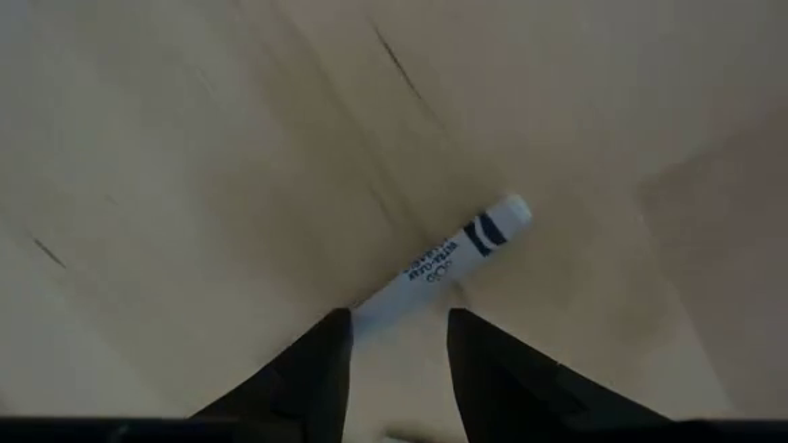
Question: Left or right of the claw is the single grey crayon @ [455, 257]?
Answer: right

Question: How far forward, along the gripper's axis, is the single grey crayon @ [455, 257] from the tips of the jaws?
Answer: about 0.005 meters

